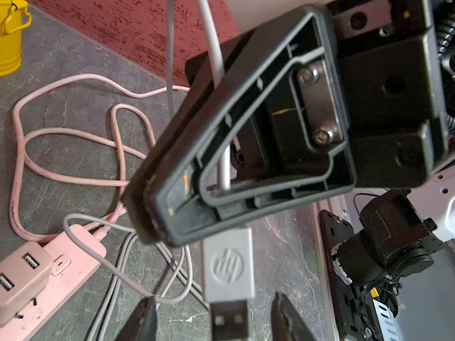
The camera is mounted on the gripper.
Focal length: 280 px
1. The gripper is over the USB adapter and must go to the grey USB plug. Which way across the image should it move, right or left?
right
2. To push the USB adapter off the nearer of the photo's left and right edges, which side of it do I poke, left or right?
right
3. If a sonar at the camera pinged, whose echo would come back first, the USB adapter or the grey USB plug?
the grey USB plug
